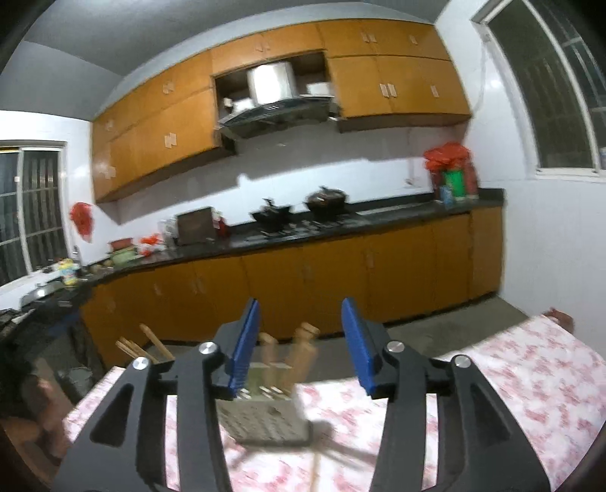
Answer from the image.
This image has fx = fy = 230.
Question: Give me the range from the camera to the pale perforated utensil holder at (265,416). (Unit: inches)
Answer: 9.7 inches.

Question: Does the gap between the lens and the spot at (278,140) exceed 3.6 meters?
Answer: No.

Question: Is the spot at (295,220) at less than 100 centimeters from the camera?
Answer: No.

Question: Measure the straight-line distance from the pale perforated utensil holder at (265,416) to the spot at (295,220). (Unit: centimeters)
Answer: 175.6 centimeters.

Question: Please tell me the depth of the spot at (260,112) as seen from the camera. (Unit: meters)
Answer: 1.383 meters.

